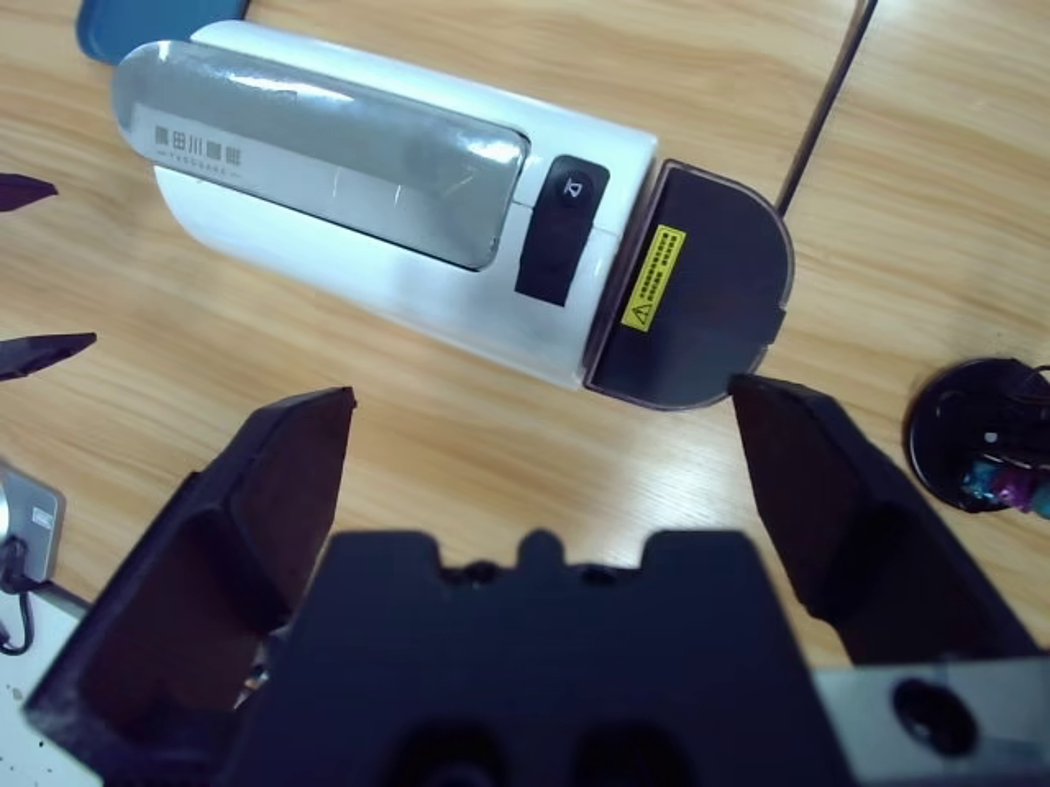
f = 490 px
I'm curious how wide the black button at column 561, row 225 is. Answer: Around 2.0 cm across.
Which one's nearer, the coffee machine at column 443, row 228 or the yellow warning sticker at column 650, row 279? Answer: The coffee machine is nearer.
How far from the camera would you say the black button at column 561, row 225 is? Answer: Roughly 16.4 cm from the viewpoint.
